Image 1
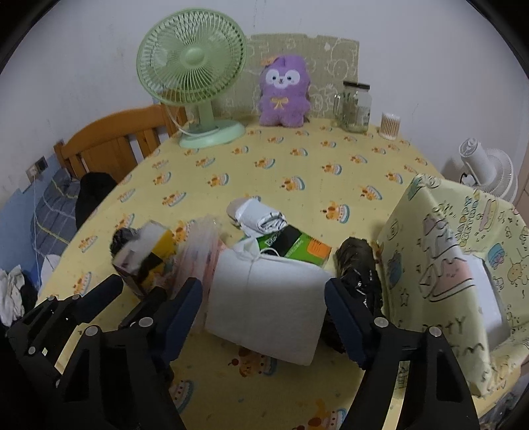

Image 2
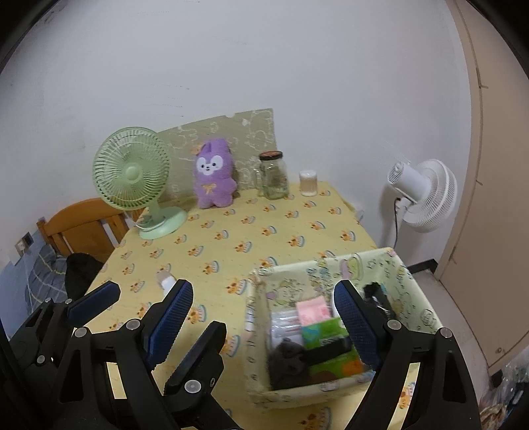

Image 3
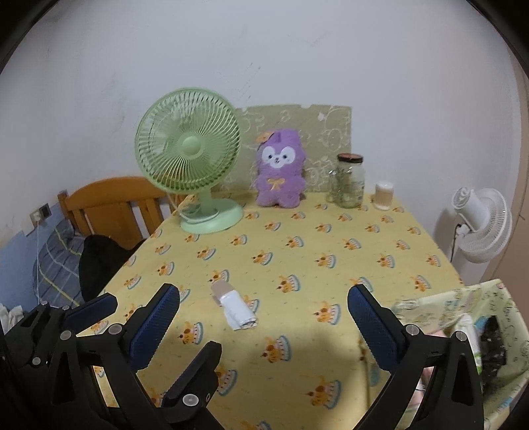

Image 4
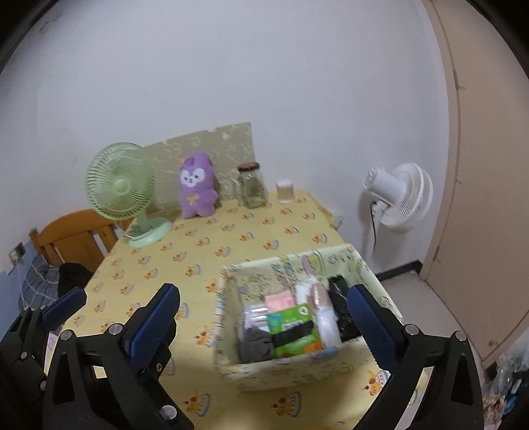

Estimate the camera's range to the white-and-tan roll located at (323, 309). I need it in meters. Measured from the camera, the white-and-tan roll located at (323, 309) is 0.219 m away.
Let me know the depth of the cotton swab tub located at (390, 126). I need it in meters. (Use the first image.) The camera is separated from the cotton swab tub located at (390, 126) by 0.417 m.
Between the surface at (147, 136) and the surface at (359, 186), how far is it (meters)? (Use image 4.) The distance of the surface at (359, 186) from the surface at (147, 136) is about 0.884 m.
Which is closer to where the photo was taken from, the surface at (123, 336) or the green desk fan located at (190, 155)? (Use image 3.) Depth-wise, of the surface at (123, 336) and the green desk fan located at (190, 155), the nearer is the surface at (123, 336).
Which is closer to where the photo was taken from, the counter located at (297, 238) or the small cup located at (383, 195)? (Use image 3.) Between the counter located at (297, 238) and the small cup located at (383, 195), the lens is nearest to the counter.
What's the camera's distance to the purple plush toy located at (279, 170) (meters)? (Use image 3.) The estimated depth of the purple plush toy located at (279, 170) from the camera is 0.514 m.
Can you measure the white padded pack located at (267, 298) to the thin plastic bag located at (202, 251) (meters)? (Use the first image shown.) The 3D distance between the white padded pack located at (267, 298) and the thin plastic bag located at (202, 251) comes to 0.070 m.
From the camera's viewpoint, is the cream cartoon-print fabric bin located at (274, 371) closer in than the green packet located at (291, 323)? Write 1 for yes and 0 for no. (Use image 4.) 1
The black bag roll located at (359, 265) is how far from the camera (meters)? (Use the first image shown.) The range from the camera to the black bag roll located at (359, 265) is 0.147 m.
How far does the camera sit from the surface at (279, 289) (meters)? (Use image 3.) Along the camera's viewing axis, the surface at (279, 289) is 0.305 m out.
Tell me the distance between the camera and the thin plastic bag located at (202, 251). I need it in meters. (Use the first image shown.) The estimated depth of the thin plastic bag located at (202, 251) from the camera is 0.166 m.
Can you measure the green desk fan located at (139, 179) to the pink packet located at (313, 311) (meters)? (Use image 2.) The direct distance between the green desk fan located at (139, 179) and the pink packet located at (313, 311) works out to 0.460 m.
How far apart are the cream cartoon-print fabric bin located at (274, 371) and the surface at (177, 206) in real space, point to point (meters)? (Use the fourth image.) From the cream cartoon-print fabric bin located at (274, 371) to the surface at (177, 206) it is 0.734 m.
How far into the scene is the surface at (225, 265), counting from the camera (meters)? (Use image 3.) The surface at (225, 265) appears at a camera distance of 0.365 m.
